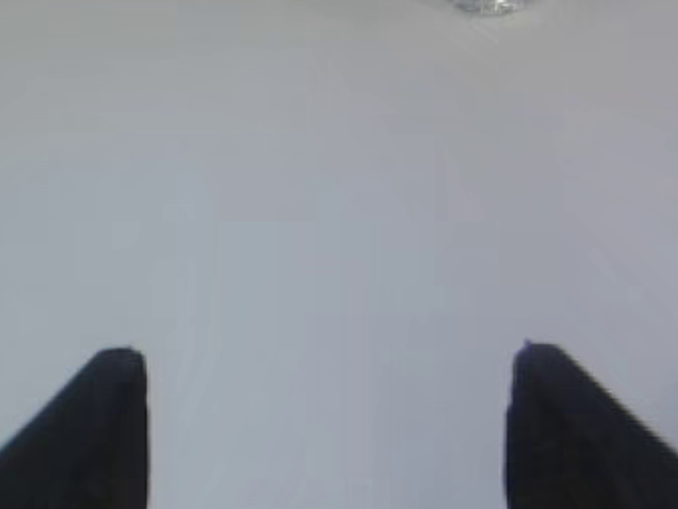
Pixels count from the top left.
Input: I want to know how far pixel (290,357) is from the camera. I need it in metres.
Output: The camera is 0.380 m from pixel (290,357).
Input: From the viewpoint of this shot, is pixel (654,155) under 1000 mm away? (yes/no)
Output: yes
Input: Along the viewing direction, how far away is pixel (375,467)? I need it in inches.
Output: About 14.0 in from the camera.
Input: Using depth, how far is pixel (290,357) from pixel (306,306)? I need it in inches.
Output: Close to 0.9 in.
